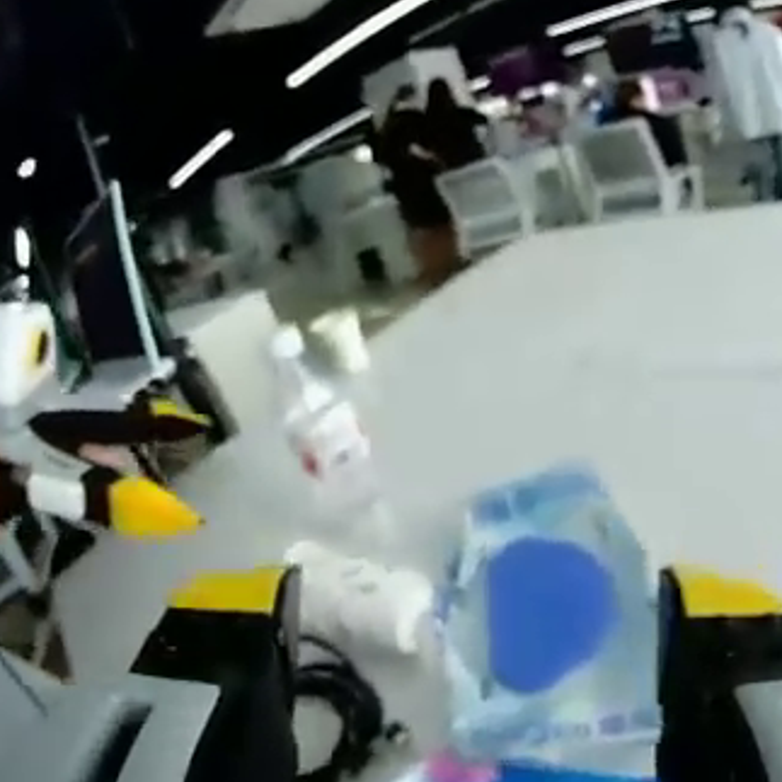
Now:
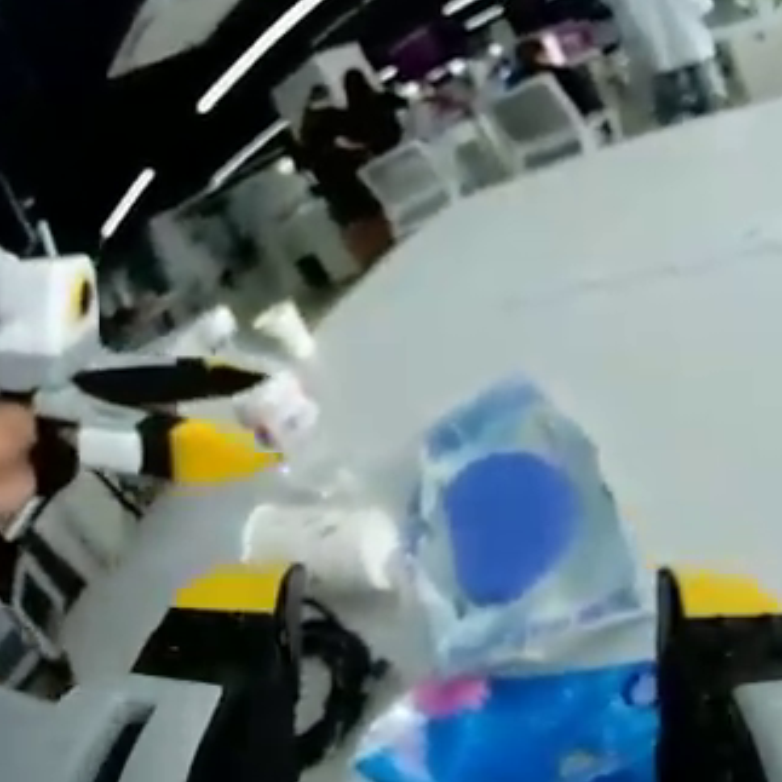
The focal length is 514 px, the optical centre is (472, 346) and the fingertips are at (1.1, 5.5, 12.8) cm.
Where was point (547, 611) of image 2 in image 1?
[571, 712]
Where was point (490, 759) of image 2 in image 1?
out of view
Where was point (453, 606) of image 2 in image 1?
[479, 686]
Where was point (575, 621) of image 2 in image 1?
[596, 730]
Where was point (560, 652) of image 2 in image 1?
[576, 757]
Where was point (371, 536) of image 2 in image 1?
[406, 597]
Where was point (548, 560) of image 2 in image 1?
[580, 659]
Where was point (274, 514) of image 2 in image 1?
[313, 554]
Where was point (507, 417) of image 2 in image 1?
[562, 501]
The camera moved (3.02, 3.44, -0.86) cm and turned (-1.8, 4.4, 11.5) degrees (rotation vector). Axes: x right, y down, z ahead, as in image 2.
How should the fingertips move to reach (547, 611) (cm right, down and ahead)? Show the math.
Same point in image 1: (571, 712)
Lens distortion: too large to triangulate
Estimated depth: about 22.3 cm
Right of the camera: about 3.6 cm
Down from the camera: about 12.8 cm
Offset = (right, down, depth) - fingertips = (3.6, 12.8, 22.3) - (1.1, 5.5, 12.8) = (2.5, 7.3, 9.5) cm
Between the fingers? no
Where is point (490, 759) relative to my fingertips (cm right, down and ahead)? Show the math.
Same point in image 1: out of view, so can't triangulate
Estimated depth: about 15.5 cm
Right of the camera: about 0.7 cm
Down from the camera: about 16.4 cm
Offset = (right, down, depth) - fingertips = (0.7, 16.4, 15.5) - (1.1, 5.5, 12.8) = (-0.4, 10.9, 2.7) cm
Between the fingers? no
